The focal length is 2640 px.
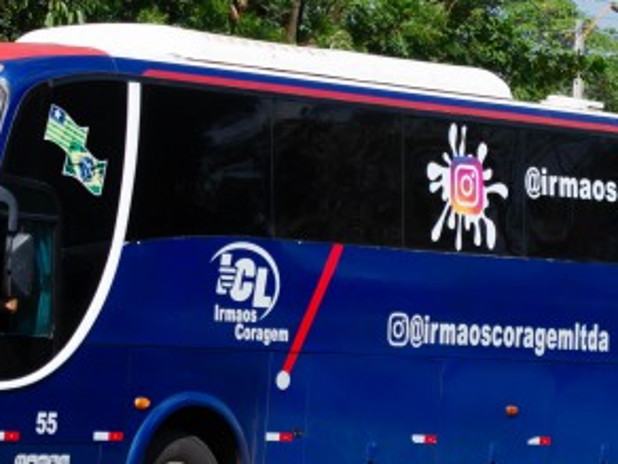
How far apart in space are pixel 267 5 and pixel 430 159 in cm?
917

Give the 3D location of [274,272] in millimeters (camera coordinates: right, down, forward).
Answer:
(-256, 294, 19356)

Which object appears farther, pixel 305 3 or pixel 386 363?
pixel 305 3

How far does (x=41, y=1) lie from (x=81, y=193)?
29.5ft

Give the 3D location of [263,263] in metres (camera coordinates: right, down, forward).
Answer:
(-0.33, 0.23, 19.25)

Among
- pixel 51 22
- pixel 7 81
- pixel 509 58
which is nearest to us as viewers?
pixel 7 81

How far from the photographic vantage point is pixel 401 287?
20408mm

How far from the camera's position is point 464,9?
1410 inches

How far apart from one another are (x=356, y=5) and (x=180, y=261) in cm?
1164

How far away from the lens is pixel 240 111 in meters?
19.2

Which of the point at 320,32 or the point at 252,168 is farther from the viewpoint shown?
the point at 320,32

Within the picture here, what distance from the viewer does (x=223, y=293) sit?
18946 millimetres

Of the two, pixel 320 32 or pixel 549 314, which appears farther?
pixel 320 32

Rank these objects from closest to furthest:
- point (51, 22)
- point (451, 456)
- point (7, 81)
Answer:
1. point (7, 81)
2. point (451, 456)
3. point (51, 22)

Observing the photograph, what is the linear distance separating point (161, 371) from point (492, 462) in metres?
3.79

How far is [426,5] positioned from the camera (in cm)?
3100

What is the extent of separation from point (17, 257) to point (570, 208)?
6.13 meters

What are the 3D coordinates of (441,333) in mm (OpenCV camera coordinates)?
(1040, 799, 20780)

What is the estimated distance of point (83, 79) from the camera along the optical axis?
59.0 ft

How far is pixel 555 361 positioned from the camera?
21.8 meters

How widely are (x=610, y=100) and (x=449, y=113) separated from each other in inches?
2317

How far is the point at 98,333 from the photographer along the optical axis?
18.0 metres

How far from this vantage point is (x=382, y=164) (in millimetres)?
20324
